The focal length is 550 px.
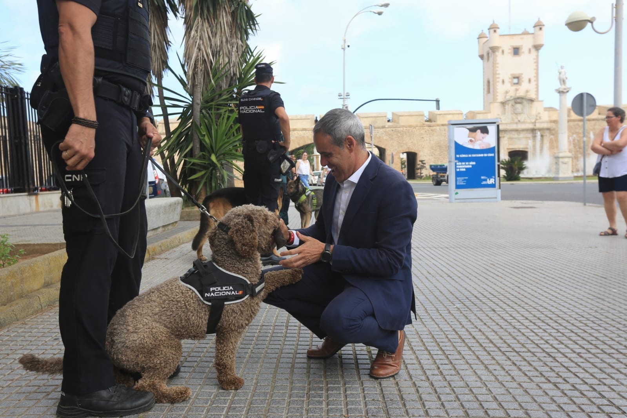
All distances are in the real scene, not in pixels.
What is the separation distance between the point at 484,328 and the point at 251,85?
889 cm

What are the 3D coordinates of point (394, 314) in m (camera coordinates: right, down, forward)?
(0.48, 0.63, 3.27)

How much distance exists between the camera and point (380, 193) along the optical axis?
3.35 metres

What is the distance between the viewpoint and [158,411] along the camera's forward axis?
2777mm

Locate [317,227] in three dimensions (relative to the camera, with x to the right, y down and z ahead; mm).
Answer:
(28, 133, 3926)

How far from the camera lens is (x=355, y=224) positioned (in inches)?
135

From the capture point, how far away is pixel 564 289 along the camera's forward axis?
5477 mm

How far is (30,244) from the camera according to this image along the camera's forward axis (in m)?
6.28

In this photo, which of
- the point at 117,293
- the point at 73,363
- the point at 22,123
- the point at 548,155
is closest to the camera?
the point at 73,363

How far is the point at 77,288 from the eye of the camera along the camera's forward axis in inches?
103

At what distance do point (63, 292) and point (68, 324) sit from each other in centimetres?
15

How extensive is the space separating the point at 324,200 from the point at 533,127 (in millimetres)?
63507

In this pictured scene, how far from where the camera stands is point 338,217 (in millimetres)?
3645

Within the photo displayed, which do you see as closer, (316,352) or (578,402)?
(578,402)

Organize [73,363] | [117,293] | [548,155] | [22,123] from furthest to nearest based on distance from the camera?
[548,155] → [22,123] → [117,293] → [73,363]

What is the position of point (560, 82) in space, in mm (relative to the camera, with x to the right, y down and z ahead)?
(22831, -11669, 50844)

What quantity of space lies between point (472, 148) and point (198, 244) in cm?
1352

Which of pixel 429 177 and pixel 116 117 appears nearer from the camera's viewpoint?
pixel 116 117

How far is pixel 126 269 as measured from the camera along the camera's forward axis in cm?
312

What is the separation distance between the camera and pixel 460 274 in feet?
20.8

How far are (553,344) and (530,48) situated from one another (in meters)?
77.1

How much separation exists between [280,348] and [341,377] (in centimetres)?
66

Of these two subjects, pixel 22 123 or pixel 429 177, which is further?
pixel 429 177
